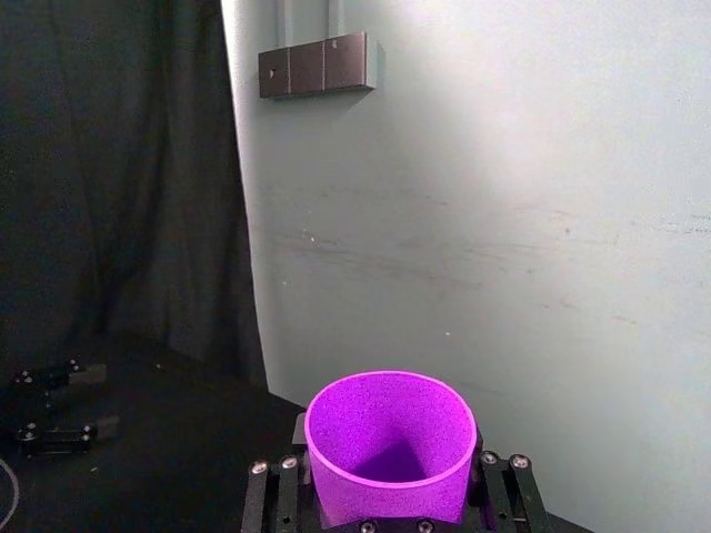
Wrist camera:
d(the spot at (x=614, y=503), the dark curtain at (x=112, y=168)) (centimeters) = 103.0
distance camera to the dark curtain at (x=112, y=168) (centimeters) = 80.8
the spot at (x=291, y=325) distance from viewpoint (centimeters) = 100.8
depth at the spot at (x=668, y=234) (centimeters) = 57.1
which farther the spot at (x=34, y=87) or the spot at (x=249, y=197) = spot at (x=249, y=197)
